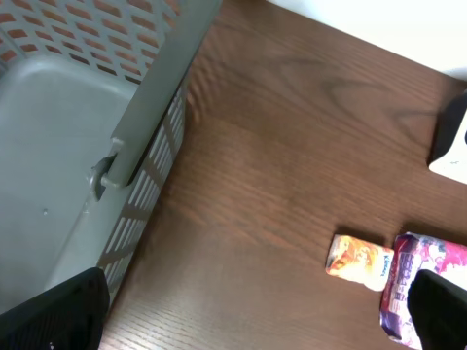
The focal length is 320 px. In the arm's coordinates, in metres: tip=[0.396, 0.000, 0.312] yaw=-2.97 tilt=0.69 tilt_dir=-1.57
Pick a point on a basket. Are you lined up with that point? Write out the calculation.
Basket: at (64, 68)
Spot straight below the gripper: (217, 256)
Error right in the picture ≈ -0.204 m
Error up in the picture ≈ 0.230 m
Picture right, in the arm's axes = (cos(yaw), sin(yaw)) = (cos(-2.97), sin(-2.97)) = (-0.985, -0.171)
Picture up, in the arm's axes = (-sin(yaw), cos(yaw)) = (0.171, -0.985)
Move = error right * picture right + error up * picture up = -0.204 * (-0.985, -0.171) + 0.230 * (0.171, -0.985) = (0.240, -0.192) m
Goal = tip + move = (0.396, 0.000) + (0.240, -0.192) = (0.636, -0.192) m
Distance to move = sqrt(0.240^2 + (-0.192)^2) = 0.307 m
Lined up (within 0.02 m)? 0.307 >= 0.02, so no
